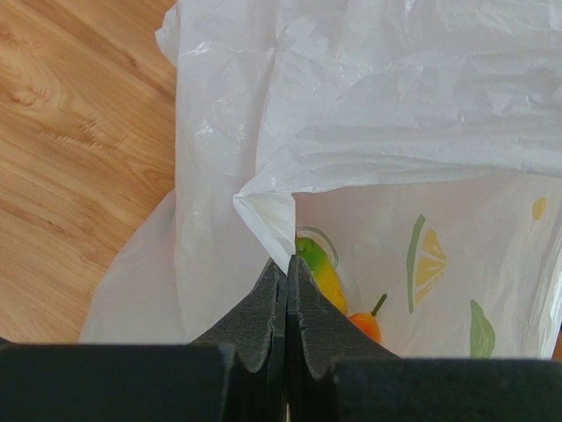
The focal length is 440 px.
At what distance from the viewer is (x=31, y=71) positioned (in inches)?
14.47

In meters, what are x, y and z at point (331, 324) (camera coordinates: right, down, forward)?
(0.010, 0.023, 0.089)

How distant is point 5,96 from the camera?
352 millimetres

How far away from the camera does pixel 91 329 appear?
0.33 metres

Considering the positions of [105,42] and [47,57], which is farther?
[105,42]

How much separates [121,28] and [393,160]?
37.3cm

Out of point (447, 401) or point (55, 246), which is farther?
point (55, 246)

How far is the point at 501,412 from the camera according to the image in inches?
1.21

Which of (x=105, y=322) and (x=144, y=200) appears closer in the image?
(x=105, y=322)

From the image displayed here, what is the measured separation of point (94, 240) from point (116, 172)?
0.206 feet

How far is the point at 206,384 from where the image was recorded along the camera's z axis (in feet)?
0.11

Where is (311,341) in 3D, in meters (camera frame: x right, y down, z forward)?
(0.006, 0.024, 0.079)

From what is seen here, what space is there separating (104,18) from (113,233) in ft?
0.70

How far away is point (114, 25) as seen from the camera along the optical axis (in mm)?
417

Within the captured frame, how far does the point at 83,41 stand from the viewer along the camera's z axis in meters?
0.40

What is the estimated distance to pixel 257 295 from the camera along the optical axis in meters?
0.11

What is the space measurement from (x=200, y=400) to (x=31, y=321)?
336 mm

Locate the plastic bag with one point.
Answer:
(478, 77)
